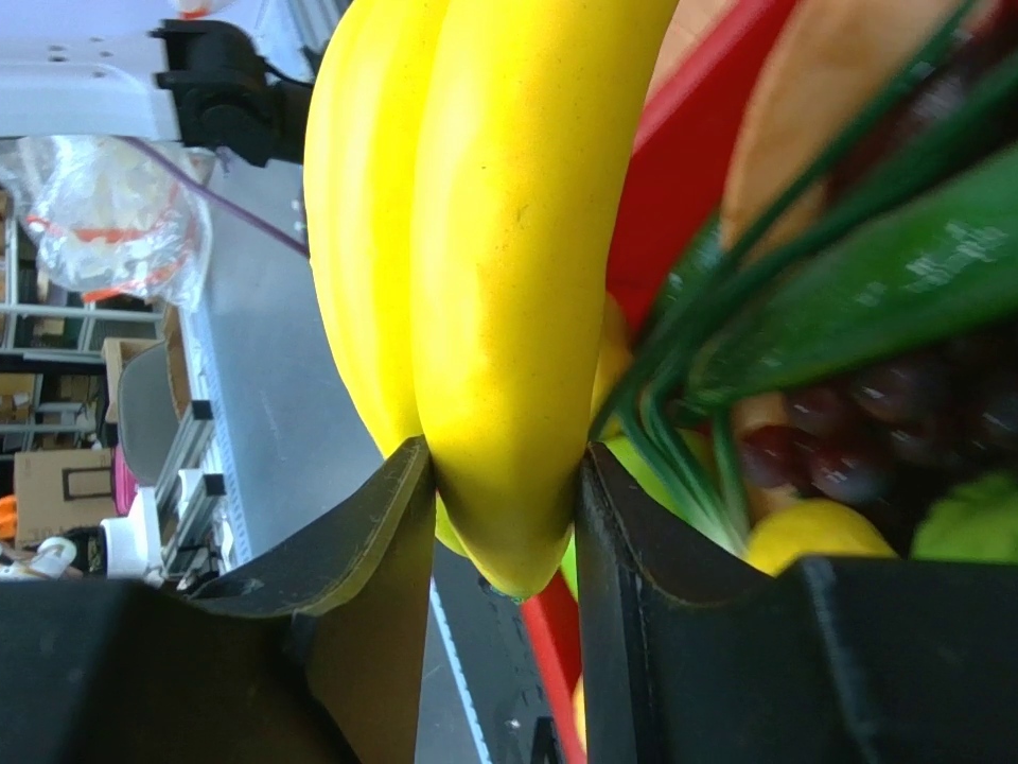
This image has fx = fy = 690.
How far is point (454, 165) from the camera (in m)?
0.105
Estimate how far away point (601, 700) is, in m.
0.100
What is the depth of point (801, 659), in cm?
4.0
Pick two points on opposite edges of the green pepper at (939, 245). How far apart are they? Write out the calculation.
Actual size ≈ 2.9 cm
Edge pixels: (922, 198), (969, 329)
Size in pixels = √((969 - 922)² + (329 - 198)²) = 139 px
